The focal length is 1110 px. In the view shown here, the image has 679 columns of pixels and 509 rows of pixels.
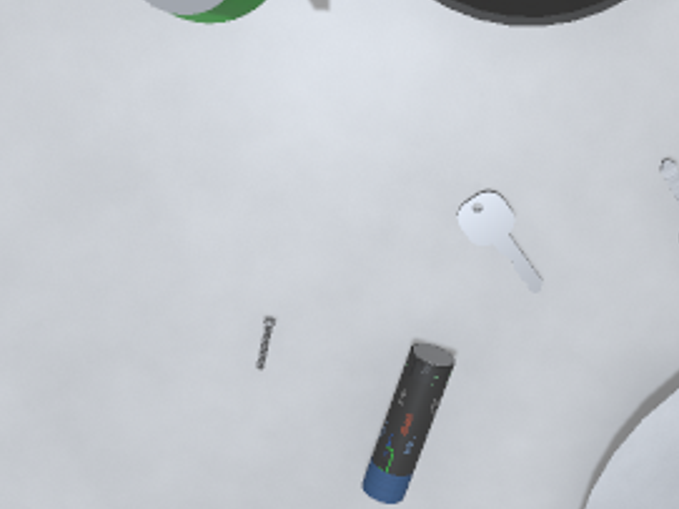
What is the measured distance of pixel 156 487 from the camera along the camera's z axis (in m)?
0.47

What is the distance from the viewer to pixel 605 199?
415 millimetres

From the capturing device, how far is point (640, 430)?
43.3cm

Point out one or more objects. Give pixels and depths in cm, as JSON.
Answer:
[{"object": "key", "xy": [497, 231], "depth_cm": 42.0}, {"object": "bolt", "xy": [264, 344], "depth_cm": 44.3}, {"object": "battery", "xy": [407, 422], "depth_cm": 43.6}]

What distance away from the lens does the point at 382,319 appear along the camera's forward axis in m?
0.44

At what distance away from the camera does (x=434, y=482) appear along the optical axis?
46.7 cm

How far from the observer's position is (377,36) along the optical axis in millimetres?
399

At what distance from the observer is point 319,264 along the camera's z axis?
0.43 meters

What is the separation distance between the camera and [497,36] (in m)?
0.40
